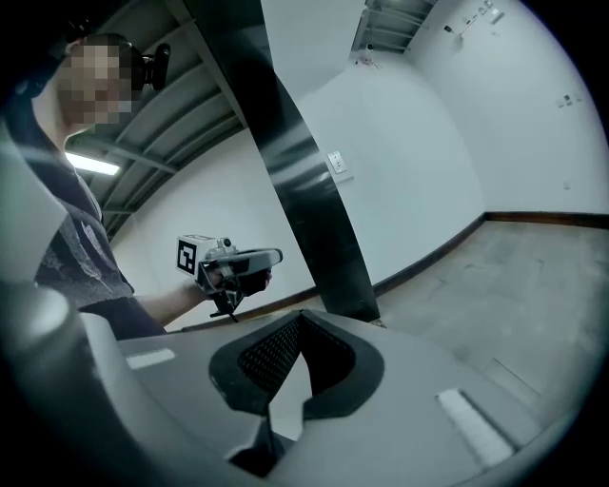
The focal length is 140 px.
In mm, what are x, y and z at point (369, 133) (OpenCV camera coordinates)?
(735, -1170, 1297)

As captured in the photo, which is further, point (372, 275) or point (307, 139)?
point (372, 275)

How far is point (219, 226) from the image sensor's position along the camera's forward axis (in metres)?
1.859

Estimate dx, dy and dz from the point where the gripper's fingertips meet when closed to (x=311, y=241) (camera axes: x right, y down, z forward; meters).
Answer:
(0.073, -0.044, 0.975)

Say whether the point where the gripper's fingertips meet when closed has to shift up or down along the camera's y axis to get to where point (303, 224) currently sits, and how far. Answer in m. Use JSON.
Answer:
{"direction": "up", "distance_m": 0.165}

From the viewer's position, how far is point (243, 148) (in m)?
1.778

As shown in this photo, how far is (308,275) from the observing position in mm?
1919

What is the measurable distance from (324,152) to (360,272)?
118.2 centimetres

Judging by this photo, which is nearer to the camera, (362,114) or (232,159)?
(362,114)

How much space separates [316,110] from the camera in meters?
1.268

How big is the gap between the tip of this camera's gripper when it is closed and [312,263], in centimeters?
100.8

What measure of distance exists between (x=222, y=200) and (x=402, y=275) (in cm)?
247.8

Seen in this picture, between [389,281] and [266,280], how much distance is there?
5.299 ft

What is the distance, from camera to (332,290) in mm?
1128

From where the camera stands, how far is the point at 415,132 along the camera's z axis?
1.294 meters

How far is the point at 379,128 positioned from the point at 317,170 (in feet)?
3.582

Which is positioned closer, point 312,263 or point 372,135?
point 312,263

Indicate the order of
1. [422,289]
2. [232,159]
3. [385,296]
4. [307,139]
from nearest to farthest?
1. [307,139]
2. [422,289]
3. [385,296]
4. [232,159]

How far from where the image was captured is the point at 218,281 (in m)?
0.214

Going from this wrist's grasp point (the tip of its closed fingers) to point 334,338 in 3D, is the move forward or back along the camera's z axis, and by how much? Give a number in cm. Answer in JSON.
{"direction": "back", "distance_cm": 3.5}

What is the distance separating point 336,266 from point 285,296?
1.139 m

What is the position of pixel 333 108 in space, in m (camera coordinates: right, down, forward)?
(0.342, -1.461, 1.267)

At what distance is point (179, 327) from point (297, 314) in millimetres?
3484

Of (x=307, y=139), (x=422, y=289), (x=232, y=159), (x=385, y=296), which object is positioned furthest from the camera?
(x=232, y=159)

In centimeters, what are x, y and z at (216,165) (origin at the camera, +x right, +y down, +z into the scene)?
(-126.1, -109.7, 179.5)

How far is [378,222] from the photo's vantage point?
4.552 feet

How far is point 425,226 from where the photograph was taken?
139.9cm
